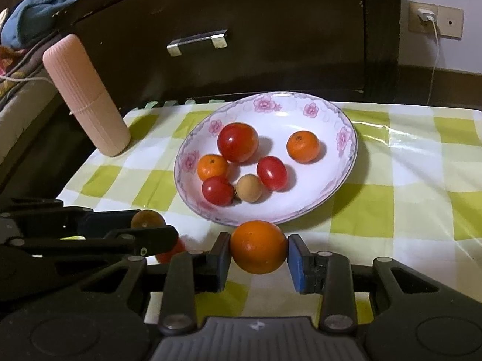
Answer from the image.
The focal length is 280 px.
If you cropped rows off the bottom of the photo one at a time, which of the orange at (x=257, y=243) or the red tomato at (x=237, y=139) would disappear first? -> the orange
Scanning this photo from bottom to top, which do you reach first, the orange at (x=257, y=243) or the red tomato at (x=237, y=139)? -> the orange
